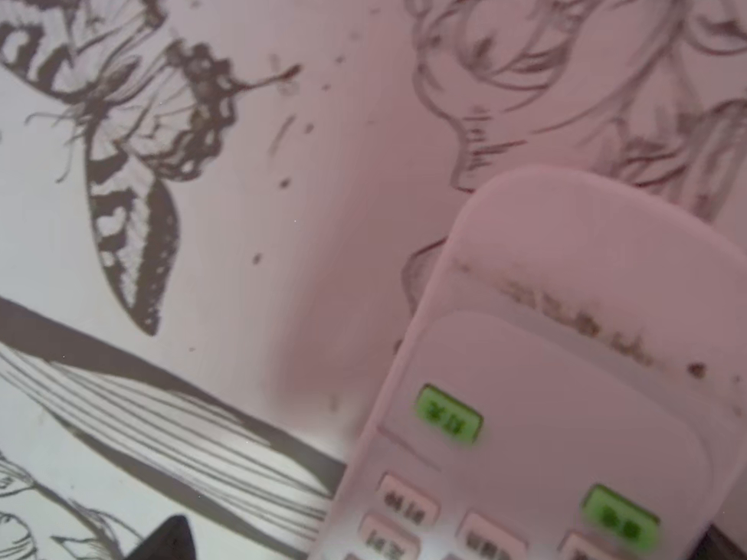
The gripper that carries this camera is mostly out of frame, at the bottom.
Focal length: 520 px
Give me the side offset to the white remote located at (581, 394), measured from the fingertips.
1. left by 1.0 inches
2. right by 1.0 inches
2.
